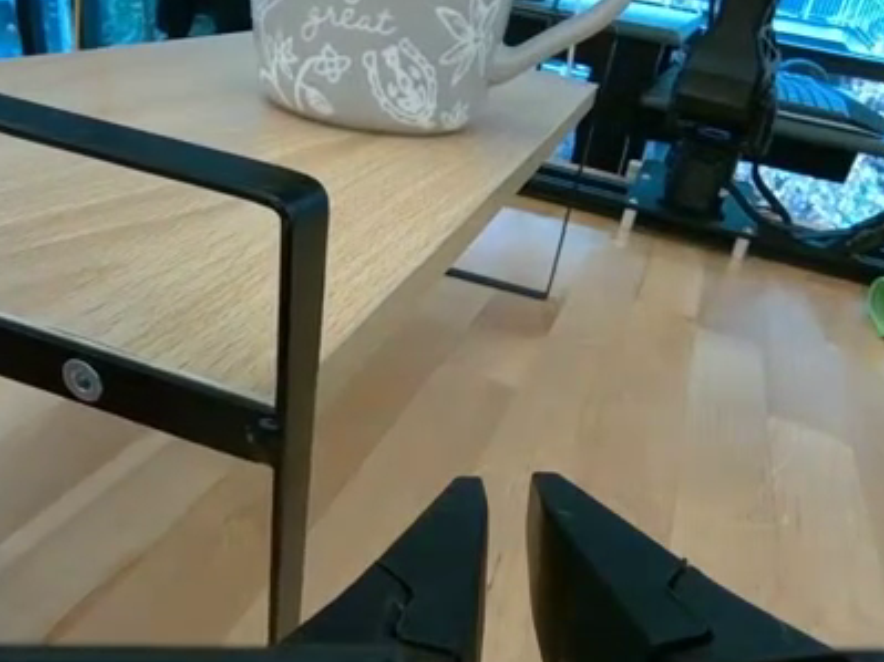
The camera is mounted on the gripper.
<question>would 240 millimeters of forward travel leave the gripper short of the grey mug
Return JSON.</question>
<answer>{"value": false}</answer>
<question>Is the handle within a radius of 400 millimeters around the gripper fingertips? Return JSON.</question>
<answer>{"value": true}</answer>
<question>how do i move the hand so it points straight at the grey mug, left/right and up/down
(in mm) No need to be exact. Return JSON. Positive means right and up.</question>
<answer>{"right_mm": -29, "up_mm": 78}</answer>
